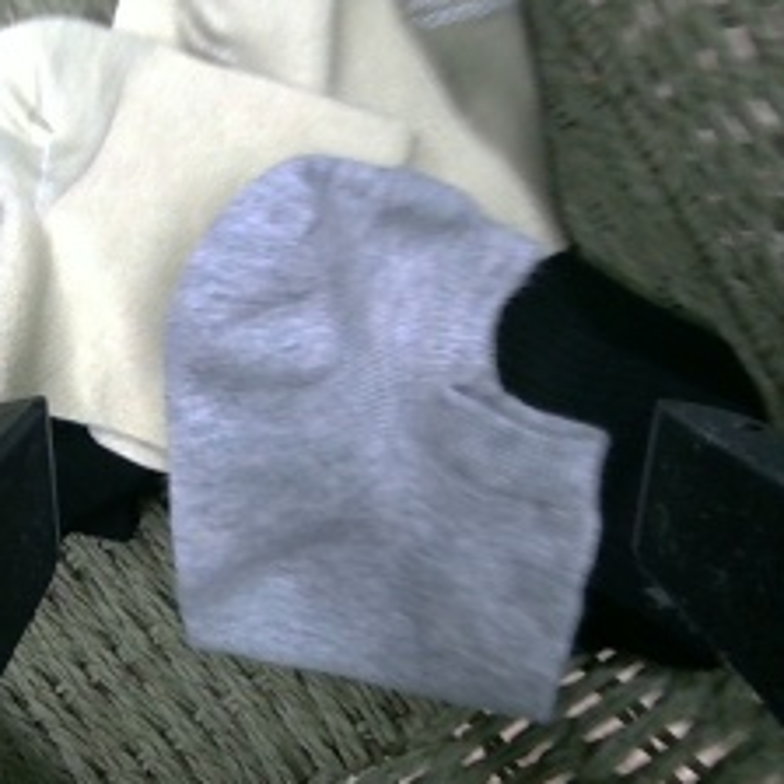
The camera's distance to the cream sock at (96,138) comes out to 155 mm.
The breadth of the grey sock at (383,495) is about 74 mm.
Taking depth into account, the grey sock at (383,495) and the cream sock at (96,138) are 92 mm apart.
